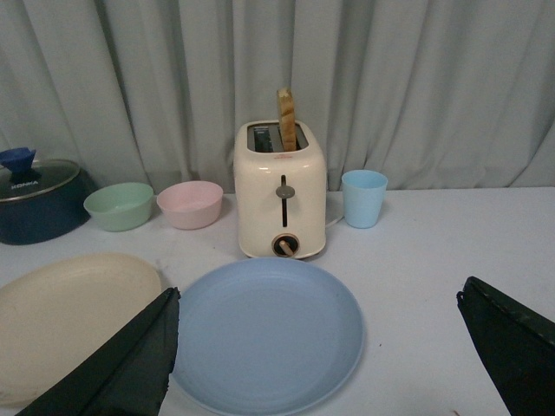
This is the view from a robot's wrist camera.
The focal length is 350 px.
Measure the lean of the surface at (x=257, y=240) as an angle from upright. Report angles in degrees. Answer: 2
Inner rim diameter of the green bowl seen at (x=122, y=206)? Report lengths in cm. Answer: 11.1
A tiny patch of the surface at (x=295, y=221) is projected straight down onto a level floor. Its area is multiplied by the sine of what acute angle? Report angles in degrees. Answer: 1
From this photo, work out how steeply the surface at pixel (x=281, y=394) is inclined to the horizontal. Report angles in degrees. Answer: 3
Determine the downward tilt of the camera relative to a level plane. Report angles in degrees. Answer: 29
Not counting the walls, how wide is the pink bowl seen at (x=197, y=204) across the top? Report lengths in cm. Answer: 11.4
